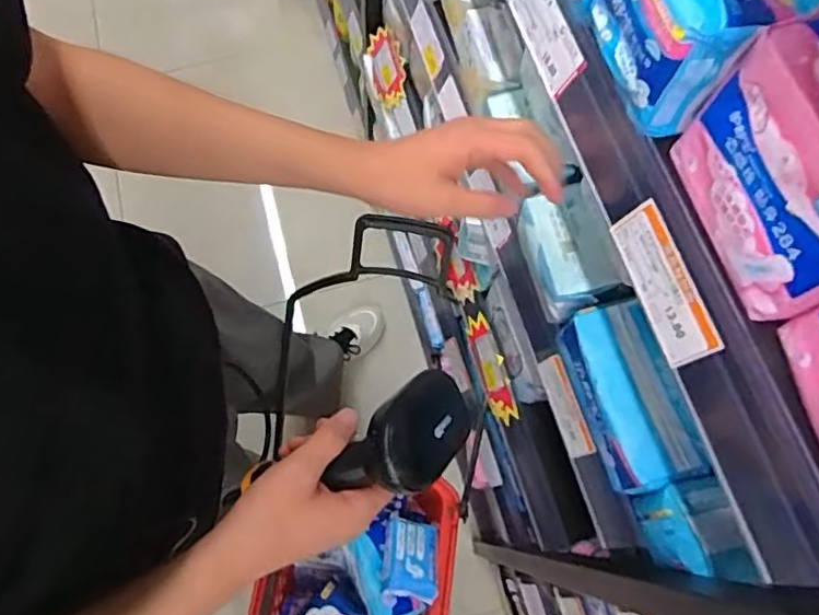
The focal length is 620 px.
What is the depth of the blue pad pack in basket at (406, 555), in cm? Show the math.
Edges: (409, 519), (409, 600)
Real size ≈ 14.0 cm
Size in the image = 600 - 519 = 81 px
Distance = focal length · real size / size in the image = 620 · 14.0 / 81 = 107.2 cm
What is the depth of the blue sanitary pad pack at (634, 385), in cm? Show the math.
Edges: (594, 305), (667, 485)
Real size ≈ 17.2 cm
Size in the image = √((667 - 594)² + (485 - 305)²) = 194 px
Distance = focal length · real size / size in the image = 620 · 17.2 / 194 = 55.0 cm
